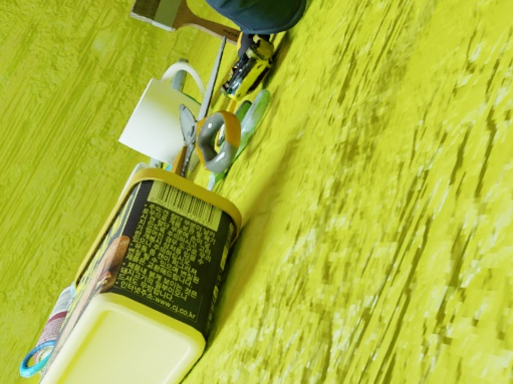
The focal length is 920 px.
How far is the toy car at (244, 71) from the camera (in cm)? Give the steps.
Endpoints: (263, 35), (236, 99)
Actual span ≈ 6.2 cm
Span in pixels = sqrt((263 - 236)^2 + (99 - 35)^2) = 69 px
Distance from the camera = focal length * actual span / span in pixels = 920 * 6.2 / 69 = 82.7 cm
